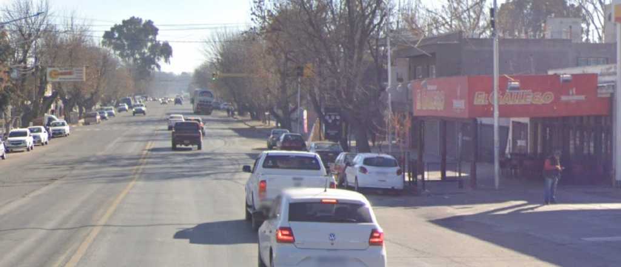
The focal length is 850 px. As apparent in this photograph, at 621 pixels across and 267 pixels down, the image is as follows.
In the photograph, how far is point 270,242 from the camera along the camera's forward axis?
11.7 meters

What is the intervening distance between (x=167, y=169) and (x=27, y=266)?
2806 centimetres

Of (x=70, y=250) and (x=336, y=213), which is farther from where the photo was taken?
(x=70, y=250)

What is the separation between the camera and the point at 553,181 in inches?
1003

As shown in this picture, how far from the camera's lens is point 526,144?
39.6 meters

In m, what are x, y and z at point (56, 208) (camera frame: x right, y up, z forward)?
(-7.10, -2.10, 23.80)

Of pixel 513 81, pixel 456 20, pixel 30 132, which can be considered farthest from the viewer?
pixel 456 20

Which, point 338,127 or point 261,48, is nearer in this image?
point 338,127

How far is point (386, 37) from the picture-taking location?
44500 millimetres

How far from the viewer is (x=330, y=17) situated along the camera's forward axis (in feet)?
160

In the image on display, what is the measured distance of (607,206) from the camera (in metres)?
24.9

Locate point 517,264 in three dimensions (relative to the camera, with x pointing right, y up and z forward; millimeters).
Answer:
(3639, -2296, 14938)

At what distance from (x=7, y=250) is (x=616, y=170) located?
21.6 m

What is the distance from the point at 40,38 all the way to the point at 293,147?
40552mm

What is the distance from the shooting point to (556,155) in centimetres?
2538

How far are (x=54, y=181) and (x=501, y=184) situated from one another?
59.6 feet

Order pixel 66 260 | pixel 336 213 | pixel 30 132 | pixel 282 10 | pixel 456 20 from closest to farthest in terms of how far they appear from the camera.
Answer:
pixel 336 213
pixel 66 260
pixel 282 10
pixel 30 132
pixel 456 20

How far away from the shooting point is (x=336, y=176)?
119 ft

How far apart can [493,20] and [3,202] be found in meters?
17.4

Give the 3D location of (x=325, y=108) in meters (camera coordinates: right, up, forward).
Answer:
(1.00, 1.63, 55.03)

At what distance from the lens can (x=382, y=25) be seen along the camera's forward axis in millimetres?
48969

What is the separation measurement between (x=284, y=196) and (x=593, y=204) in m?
16.3

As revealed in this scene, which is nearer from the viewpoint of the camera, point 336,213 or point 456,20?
point 336,213
